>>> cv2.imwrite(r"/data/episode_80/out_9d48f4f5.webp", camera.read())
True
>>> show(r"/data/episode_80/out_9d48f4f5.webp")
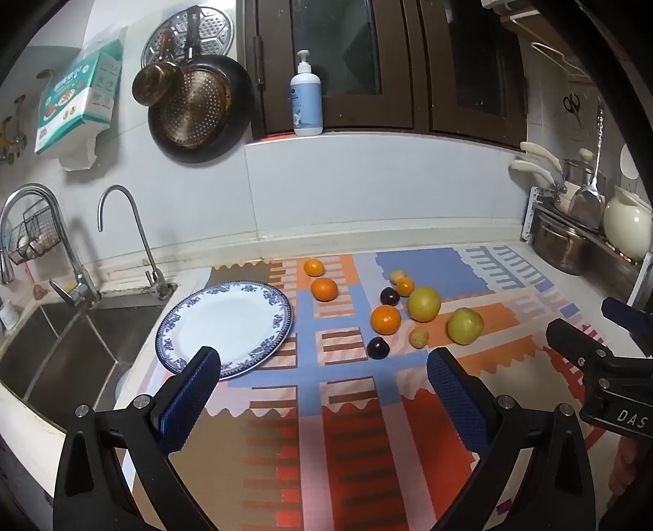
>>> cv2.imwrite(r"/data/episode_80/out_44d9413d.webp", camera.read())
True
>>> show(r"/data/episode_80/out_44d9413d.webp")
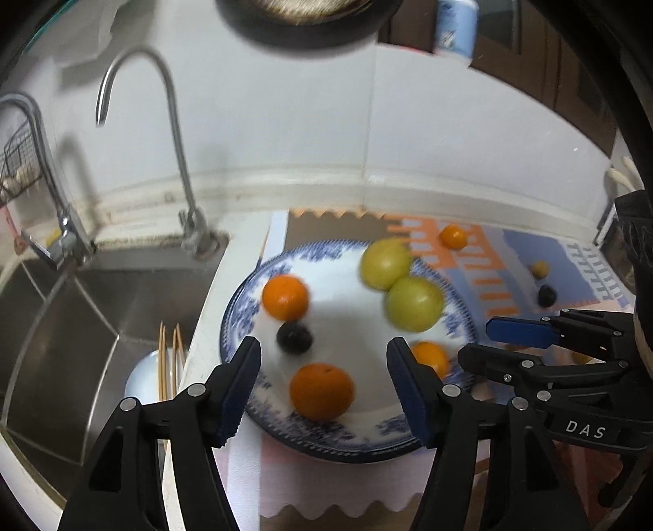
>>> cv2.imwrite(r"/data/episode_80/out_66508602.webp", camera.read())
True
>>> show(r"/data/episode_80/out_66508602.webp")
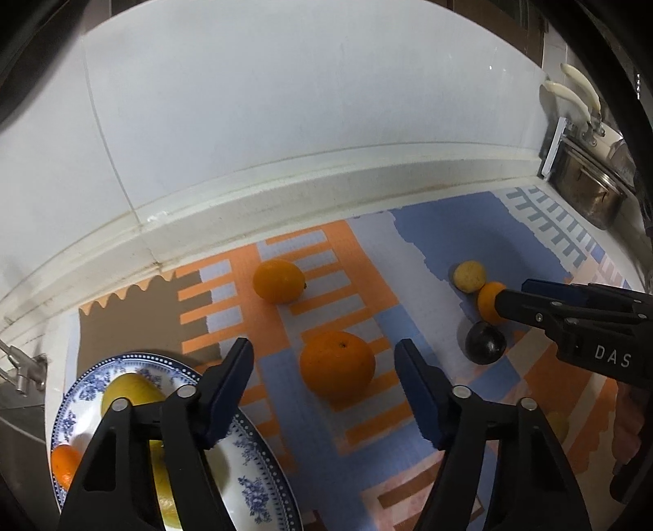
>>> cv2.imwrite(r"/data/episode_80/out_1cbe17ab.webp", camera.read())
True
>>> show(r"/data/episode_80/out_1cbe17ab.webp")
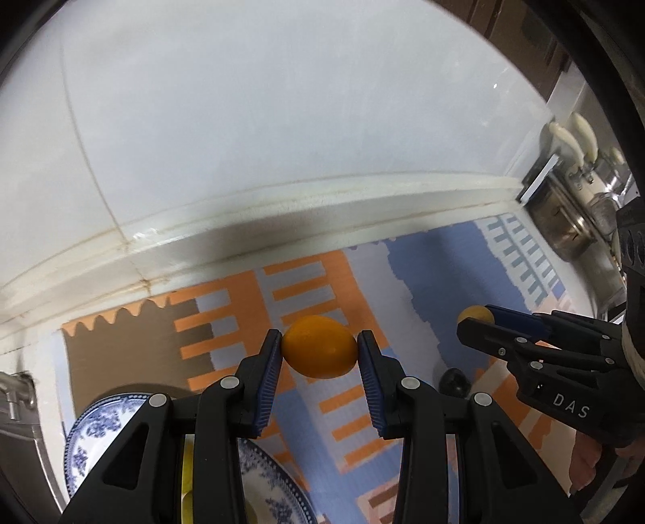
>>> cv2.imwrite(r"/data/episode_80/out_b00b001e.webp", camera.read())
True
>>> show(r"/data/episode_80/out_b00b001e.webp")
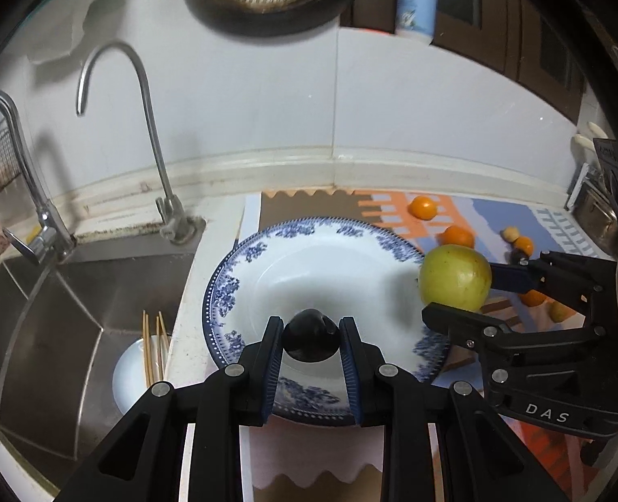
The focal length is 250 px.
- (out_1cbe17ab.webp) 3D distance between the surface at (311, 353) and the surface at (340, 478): 4.7 in
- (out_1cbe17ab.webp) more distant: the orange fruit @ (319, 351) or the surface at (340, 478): the surface at (340, 478)
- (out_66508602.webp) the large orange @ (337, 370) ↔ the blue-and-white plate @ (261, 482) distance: 3.0 in
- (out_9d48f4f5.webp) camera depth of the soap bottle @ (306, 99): 15.2 in
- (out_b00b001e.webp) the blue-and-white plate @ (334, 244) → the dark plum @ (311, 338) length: 6.6 in
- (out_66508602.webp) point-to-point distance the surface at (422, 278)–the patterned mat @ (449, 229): 3.3 in
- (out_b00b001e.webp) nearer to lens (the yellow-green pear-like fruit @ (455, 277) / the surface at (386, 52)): the yellow-green pear-like fruit @ (455, 277)
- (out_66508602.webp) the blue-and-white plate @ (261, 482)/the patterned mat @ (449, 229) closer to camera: the blue-and-white plate
